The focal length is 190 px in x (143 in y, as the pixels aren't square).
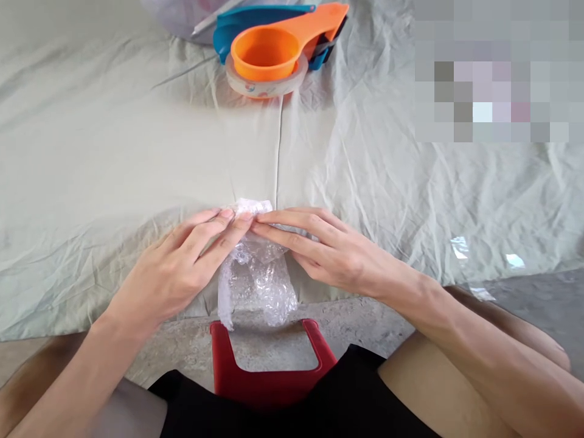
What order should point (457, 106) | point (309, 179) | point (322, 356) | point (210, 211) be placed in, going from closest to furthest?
1. point (210, 211)
2. point (309, 179)
3. point (457, 106)
4. point (322, 356)

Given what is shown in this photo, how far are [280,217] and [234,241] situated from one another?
49 mm

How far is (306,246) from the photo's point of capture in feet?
0.565

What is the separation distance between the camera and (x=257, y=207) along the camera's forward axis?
0.633 ft

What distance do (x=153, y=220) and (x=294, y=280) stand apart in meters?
0.201

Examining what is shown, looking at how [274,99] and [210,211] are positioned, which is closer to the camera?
[210,211]

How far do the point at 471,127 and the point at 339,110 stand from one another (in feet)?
0.600

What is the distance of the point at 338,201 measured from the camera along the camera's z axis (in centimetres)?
27.7

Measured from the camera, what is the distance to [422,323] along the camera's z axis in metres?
0.222

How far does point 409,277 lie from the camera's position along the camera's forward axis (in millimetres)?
221

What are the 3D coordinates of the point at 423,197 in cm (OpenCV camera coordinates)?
(16.0, -3.6, 31.5)

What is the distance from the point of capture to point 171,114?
0.225 m

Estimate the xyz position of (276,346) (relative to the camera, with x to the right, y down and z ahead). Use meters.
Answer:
(-0.058, 0.604, 0.697)

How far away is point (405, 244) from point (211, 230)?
251 millimetres

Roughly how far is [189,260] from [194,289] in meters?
0.030

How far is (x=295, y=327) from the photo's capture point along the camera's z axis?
726 millimetres

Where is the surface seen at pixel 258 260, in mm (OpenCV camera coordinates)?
(-34, 55, 190)

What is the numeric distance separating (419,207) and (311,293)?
0.664ft

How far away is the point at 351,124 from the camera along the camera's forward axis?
0.300 meters

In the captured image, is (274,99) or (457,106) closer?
(274,99)

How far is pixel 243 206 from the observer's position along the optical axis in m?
0.188

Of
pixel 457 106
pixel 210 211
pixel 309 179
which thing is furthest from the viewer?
pixel 457 106

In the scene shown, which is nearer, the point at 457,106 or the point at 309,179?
the point at 309,179
